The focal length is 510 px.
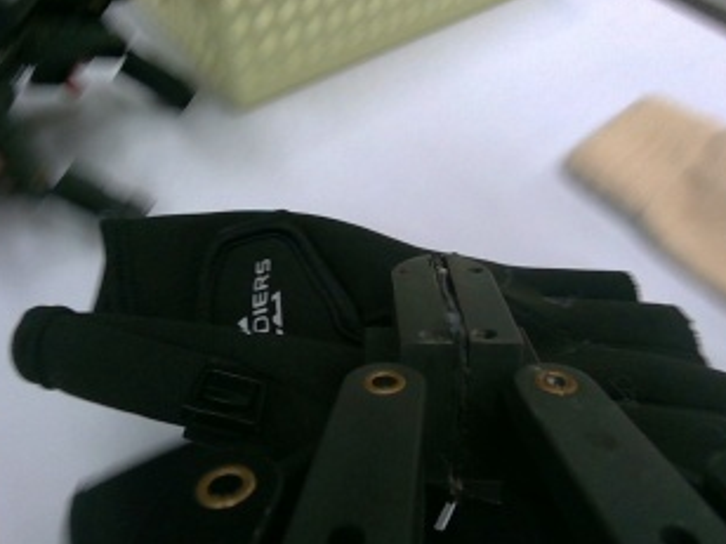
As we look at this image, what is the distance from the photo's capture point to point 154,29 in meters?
0.368

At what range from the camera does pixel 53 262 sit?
263 mm

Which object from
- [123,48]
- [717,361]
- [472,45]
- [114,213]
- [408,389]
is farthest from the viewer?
[472,45]

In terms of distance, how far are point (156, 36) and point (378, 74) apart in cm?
16.0

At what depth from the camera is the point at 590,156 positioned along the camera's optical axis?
273 millimetres

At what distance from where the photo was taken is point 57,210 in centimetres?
28.1

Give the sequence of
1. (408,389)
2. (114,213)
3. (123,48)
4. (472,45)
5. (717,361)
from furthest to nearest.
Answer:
(472,45), (123,48), (114,213), (717,361), (408,389)

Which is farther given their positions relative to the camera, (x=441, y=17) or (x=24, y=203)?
(x=441, y=17)

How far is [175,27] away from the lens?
33.5 centimetres

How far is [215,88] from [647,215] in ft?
0.869

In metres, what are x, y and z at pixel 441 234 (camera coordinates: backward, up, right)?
(-0.263, 0.019, 0.041)

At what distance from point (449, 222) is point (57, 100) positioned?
0.259m

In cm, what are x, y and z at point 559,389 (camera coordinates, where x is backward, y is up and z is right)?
(-6.8, -1.6, 2.7)

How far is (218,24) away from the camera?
27.4 cm

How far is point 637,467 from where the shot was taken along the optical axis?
5.3 cm

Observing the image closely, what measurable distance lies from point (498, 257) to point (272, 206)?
0.122 meters

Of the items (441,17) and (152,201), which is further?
(441,17)

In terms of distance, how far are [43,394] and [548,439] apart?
0.757ft

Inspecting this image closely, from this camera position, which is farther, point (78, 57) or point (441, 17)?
point (441, 17)

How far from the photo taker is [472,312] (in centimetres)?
8.5

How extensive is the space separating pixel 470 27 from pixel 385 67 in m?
0.078

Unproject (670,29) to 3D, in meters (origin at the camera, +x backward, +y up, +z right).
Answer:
(-0.359, 0.178, 0.225)

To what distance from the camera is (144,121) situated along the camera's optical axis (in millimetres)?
320
